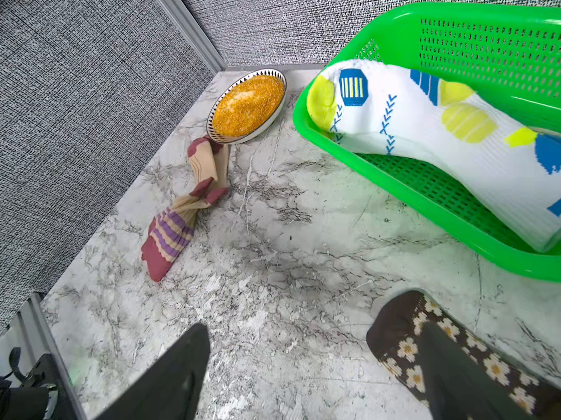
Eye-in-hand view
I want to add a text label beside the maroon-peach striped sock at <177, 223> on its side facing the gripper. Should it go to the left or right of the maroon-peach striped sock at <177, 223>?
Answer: right
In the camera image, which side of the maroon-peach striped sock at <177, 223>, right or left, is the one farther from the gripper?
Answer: left
